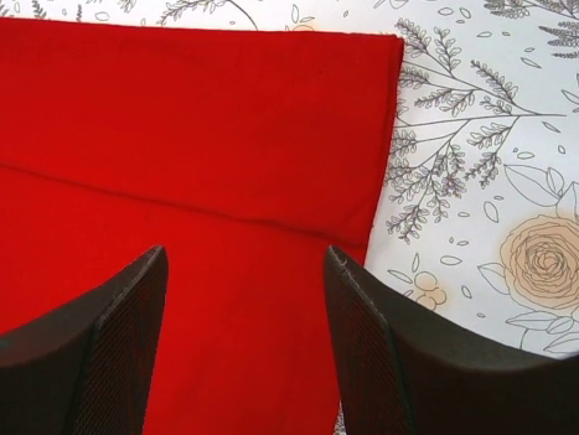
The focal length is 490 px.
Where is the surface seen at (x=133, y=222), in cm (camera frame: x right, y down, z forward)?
(-8.5, 0.3, 25.8)

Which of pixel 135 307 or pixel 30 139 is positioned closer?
pixel 135 307

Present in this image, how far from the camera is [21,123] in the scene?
28.0cm

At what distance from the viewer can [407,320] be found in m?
0.09

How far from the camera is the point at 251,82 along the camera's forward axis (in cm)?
24.7

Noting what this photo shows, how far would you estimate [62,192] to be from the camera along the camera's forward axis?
270 mm

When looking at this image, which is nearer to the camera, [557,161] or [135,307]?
[135,307]

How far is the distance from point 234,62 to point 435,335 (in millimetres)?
201

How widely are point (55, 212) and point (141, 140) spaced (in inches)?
2.68

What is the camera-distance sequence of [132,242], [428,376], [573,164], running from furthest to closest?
[132,242] > [573,164] > [428,376]

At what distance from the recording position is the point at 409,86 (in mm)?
234

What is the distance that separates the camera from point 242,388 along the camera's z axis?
0.24 meters

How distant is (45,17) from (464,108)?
256 millimetres

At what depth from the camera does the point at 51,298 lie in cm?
26.6

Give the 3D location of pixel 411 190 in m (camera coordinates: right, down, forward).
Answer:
(0.056, -0.013, 0.230)

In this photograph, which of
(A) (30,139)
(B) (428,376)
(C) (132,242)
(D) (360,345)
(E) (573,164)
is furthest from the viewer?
(A) (30,139)

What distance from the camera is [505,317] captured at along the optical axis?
0.708 feet

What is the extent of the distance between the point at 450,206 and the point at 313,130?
7.2 cm

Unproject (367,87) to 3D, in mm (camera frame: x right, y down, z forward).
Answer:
(36, -60, 226)

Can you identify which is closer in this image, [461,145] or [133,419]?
[133,419]

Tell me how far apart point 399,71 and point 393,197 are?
0.195 feet

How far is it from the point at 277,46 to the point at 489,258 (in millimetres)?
142

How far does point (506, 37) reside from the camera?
0.23 metres
